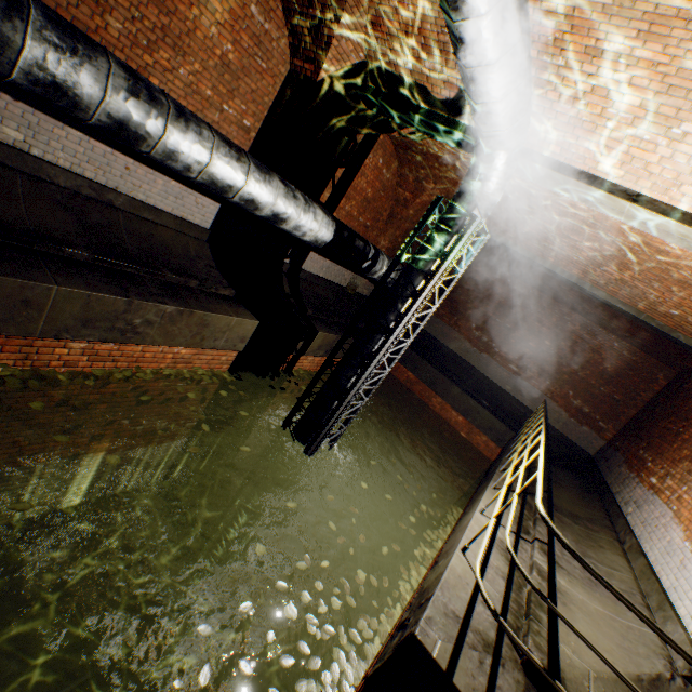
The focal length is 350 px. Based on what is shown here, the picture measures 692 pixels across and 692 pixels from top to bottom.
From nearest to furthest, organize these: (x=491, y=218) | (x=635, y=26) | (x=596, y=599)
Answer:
1. (x=635, y=26)
2. (x=596, y=599)
3. (x=491, y=218)

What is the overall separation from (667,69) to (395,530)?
12.0 m

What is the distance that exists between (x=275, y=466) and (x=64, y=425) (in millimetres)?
3186

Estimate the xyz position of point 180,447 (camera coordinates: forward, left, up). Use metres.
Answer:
(7.20, 3.45, -2.10)

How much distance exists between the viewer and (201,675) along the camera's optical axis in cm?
271

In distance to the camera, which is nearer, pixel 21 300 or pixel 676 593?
pixel 21 300

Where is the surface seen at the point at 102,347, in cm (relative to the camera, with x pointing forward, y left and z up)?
(462, 325, -2)

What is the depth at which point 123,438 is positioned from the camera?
593 centimetres

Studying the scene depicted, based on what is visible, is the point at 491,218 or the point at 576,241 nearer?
the point at 576,241

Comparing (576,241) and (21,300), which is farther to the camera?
(576,241)

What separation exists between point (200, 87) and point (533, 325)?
12737 mm

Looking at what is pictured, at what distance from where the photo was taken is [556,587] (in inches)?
167

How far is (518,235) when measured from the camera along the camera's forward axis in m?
8.82

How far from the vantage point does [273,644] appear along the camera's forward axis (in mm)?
6539

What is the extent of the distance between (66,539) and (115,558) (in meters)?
0.89

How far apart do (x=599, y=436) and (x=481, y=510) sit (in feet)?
32.3

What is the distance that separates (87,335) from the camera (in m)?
4.31

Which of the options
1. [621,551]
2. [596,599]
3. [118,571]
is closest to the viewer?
[596,599]

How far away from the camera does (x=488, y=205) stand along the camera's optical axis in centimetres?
488

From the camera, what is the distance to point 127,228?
5.59 meters

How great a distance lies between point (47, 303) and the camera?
378cm

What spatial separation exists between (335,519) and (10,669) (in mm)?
7467

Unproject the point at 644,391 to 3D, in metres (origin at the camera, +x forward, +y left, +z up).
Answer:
(11.52, -9.96, -1.53)
